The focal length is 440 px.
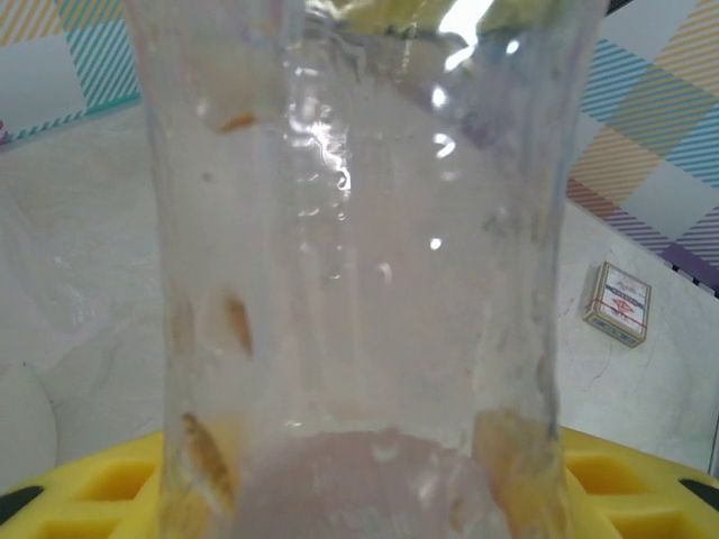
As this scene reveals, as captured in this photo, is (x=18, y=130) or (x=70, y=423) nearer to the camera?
(x=70, y=423)

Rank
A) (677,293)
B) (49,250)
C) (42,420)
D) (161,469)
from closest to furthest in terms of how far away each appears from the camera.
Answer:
(161,469)
(42,420)
(49,250)
(677,293)

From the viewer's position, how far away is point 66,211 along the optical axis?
0.41 m

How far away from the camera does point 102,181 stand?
443 mm

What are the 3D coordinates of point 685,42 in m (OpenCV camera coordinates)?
(0.380, -0.262, 0.500)

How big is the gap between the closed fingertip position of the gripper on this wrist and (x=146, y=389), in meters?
0.29

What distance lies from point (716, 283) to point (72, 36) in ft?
2.81

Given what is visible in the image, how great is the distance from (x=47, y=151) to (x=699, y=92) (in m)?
0.73

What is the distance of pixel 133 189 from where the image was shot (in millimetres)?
446

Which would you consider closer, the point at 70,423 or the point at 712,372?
the point at 70,423

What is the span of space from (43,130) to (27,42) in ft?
0.29

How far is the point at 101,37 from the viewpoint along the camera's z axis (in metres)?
0.48

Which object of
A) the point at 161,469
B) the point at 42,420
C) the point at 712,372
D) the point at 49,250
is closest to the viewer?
the point at 161,469

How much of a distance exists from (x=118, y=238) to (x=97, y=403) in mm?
158

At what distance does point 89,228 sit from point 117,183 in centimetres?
6.3

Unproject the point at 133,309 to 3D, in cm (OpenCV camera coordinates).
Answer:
(-18.5, 3.2, 36.9)

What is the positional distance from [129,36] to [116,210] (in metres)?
0.23

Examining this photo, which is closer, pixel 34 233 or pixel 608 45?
pixel 34 233

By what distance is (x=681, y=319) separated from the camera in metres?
0.50

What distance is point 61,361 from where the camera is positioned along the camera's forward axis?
331mm

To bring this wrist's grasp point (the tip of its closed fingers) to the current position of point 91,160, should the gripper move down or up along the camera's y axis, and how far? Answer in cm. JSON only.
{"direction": "up", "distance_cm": 15.1}

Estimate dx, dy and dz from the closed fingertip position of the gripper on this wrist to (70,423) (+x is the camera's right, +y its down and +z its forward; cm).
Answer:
(-20.0, 7.2, 21.4)

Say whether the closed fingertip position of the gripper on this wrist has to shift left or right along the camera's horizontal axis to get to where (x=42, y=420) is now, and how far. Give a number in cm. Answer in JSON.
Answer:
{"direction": "left", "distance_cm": 21.8}

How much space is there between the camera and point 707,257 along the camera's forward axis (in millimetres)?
599

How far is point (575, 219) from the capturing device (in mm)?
576

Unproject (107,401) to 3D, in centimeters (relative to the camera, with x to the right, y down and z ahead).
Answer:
(-18.1, 9.6, 32.2)

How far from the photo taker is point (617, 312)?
46.3 cm
